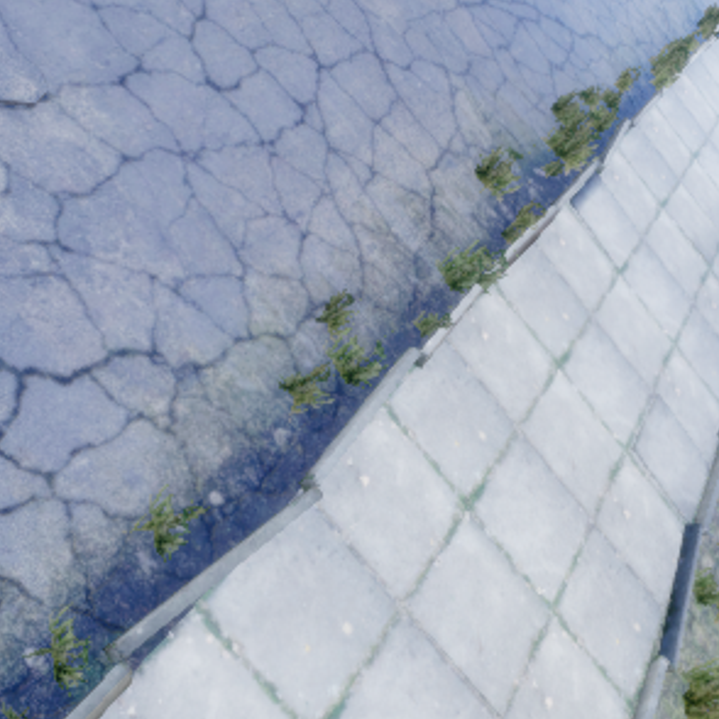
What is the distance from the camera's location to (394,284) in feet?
20.3

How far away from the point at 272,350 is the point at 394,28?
4244 millimetres

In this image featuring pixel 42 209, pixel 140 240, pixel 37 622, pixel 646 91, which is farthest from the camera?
pixel 646 91

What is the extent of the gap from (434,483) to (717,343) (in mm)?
5311

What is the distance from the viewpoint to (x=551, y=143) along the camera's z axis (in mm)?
8631

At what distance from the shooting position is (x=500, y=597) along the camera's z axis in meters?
5.49

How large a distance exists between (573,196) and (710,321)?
2.48m

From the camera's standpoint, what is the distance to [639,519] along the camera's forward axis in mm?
6871

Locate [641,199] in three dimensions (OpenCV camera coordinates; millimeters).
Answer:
(3513, -2000, 9571)

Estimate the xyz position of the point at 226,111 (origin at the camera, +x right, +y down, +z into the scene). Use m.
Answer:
(-0.99, -1.87, 5.84)

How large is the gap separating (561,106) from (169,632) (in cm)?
734

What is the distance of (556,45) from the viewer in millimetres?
9911

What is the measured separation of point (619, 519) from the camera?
6.70 m

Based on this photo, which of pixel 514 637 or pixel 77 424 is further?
pixel 514 637

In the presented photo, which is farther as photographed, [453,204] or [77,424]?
[453,204]

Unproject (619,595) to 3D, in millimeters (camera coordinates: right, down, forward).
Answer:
(2102, 1884, 6303)

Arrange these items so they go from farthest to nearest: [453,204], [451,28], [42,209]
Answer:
[451,28] → [453,204] → [42,209]

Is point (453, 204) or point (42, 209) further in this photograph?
point (453, 204)

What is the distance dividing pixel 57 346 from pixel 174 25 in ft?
9.55

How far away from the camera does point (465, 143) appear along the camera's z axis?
7661 millimetres

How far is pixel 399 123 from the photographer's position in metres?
7.12

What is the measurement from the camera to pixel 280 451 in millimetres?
4913

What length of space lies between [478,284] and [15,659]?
14.5 ft
